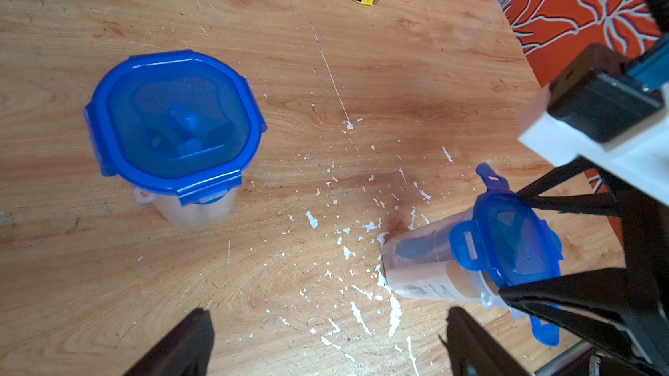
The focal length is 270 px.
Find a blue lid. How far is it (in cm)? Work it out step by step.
Position in the image: (174, 117)
Edge pixels: (149, 190), (200, 53)
Size in pixels = √((200 - 149)² + (190 - 53)²) = 146 px
True size ≈ 8.5 cm
Distance from the camera = focal length × true size / size in pixels = 270 × 8.5 / 146 = 15.7 cm
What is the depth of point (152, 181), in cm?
13.4
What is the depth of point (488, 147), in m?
0.480
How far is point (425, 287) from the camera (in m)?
0.269
